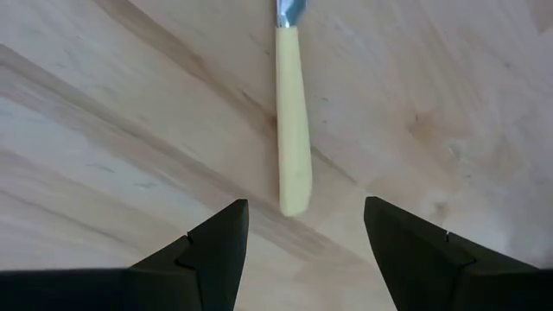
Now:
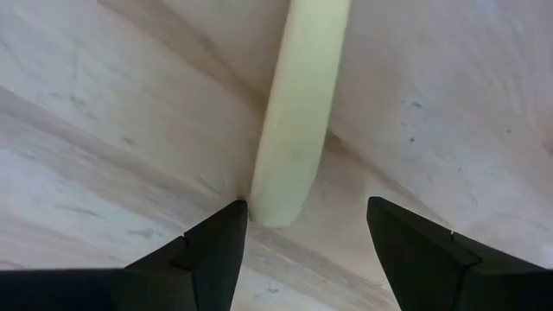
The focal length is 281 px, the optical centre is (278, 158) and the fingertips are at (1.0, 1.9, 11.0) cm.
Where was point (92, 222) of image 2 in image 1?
[108, 176]
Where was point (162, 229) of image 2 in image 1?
[159, 182]
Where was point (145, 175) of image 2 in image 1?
[148, 140]
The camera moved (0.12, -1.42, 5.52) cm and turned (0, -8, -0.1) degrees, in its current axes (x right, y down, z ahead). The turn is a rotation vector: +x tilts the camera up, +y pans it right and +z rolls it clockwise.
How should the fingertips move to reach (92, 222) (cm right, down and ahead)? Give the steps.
In image 1: (108, 176)
Lens distortion: small
Corrected for the turn = (108, 176) rotated by (0, 8, 0.1) degrees = (158, 175)
Parallax in x = 158 - 92 = 66 px
Pixels from centre = 158 - 278 = -120 px
Depth = (focal length * move right - pixels from centre * move ahead) / parallax = (281 * 0.12 - (-120) * 5.52) / 66 = (33.72 - (-662.4)) / 66 = 696.12 / 66 = 10.5 cm
Right of the camera: about -7.1 cm
Down from the camera: about 2.4 cm
Offset = (right, down, depth) - fingertips = (-7.1, 2.4, 10.5) - (1.0, 1.9, 11.0) = (-8.1, 0.5, -0.5) cm
Between the fingers? no
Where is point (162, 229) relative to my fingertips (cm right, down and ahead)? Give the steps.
In image 1: (159, 182)
Lens distortion: small
Corrected for the turn = (159, 182) rotated by (0, 8, 0.1) degrees = (203, 181)
Parallax in y = 181 - 229 = -48 px
Pixels from centre = 181 - 158 = 23 px
Depth = (focal length * move down - pixels from centre * move ahead) / parallax = (281 * (-1.42) - 23 * 5.52) / (-48) = (-399.02 - 126.96) / (-48) = -525.98 / (-48) = 11.0 cm
Right of the camera = (x - centre x) * depth / focal length = (162 - 278) * 11.0 / 281 = -4.5 cm
Down from the camera = (y - centre y) * depth / focal length = (229 - 158) * 11.0 / 281 = 2.8 cm
Offset = (right, down, depth) - fingertips = (-4.5, 2.8, 11.0) - (1.0, 1.9, 11.0) = (-5.5, 0.9, 0.0) cm
Between the fingers? no
